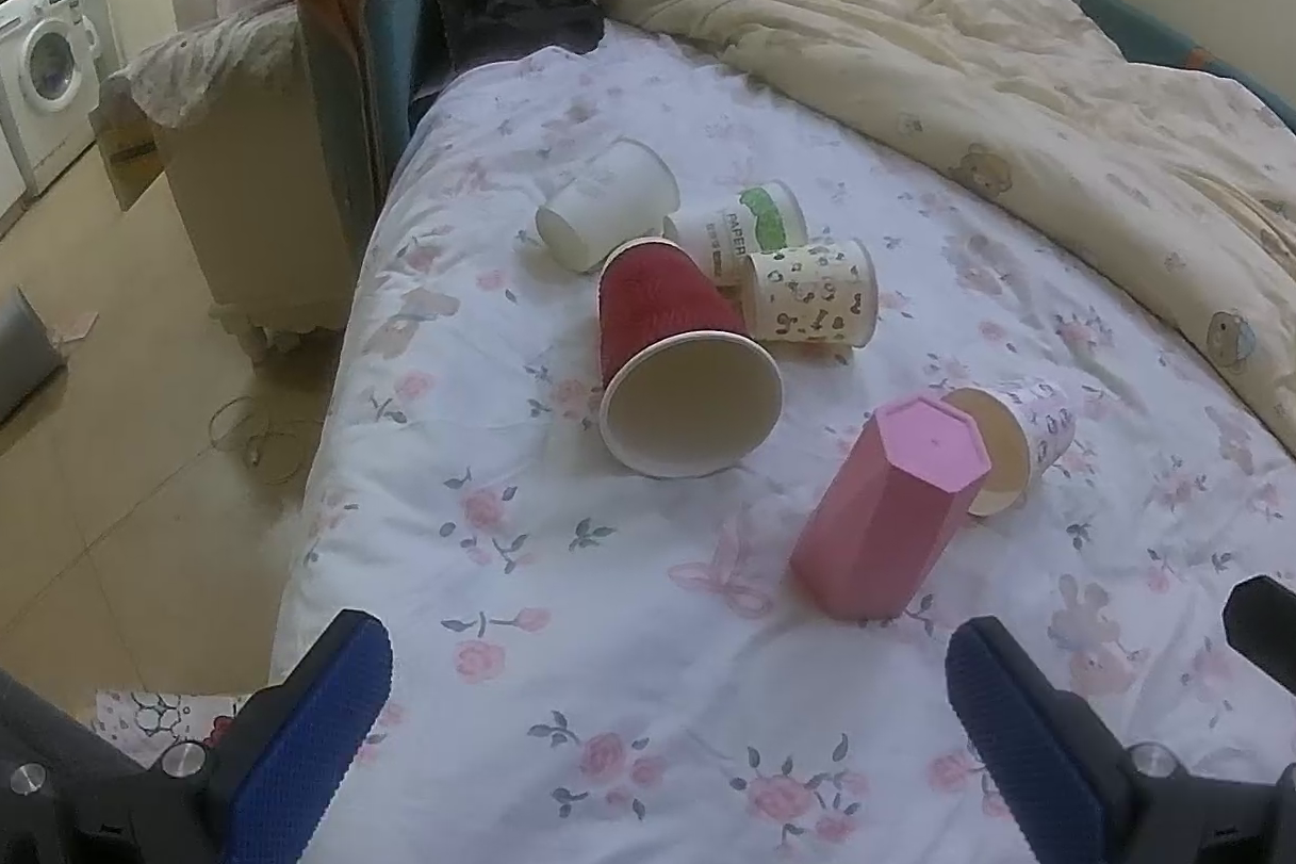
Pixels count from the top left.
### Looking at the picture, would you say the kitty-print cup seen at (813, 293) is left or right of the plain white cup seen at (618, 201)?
right

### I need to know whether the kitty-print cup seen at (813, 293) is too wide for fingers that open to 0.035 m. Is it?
yes

